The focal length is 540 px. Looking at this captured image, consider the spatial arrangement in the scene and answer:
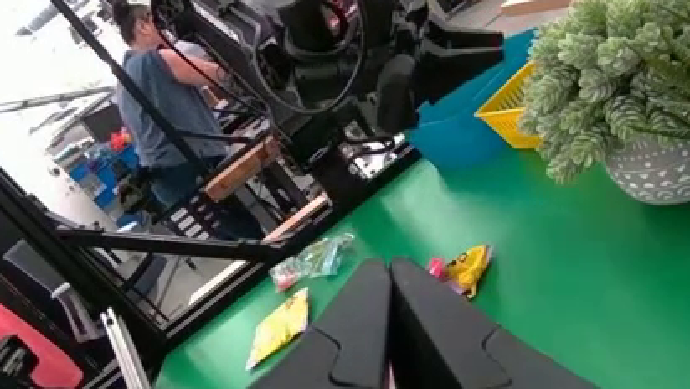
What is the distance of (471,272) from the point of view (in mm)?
428

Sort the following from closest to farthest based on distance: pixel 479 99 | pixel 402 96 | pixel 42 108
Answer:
1. pixel 402 96
2. pixel 479 99
3. pixel 42 108

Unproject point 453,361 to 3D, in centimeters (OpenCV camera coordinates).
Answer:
(1.3, 2.0, 6.6)

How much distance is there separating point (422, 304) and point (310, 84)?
49.5cm

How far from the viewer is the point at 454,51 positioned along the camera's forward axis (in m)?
0.504

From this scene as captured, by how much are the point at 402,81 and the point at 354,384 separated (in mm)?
422

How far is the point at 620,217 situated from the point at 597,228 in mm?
17

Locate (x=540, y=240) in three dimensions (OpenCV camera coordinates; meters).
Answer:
(0.149, 0.035, 0.417)

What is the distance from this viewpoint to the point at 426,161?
729 millimetres

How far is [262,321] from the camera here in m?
0.651

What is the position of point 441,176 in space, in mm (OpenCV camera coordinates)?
(115, -21, 653)

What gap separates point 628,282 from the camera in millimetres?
326

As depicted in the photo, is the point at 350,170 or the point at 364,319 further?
the point at 350,170

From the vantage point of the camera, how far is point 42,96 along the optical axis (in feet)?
12.375

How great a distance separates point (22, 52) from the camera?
12.171 feet

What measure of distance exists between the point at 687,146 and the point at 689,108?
0.041 meters

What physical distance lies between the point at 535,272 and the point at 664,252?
87 mm

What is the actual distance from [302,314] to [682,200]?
369 millimetres

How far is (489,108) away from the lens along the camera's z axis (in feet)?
1.880

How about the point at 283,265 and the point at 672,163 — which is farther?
the point at 283,265

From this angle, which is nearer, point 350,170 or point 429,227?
point 429,227

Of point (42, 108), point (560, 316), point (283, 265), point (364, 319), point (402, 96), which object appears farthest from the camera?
point (42, 108)

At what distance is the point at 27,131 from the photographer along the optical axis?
146.61 inches
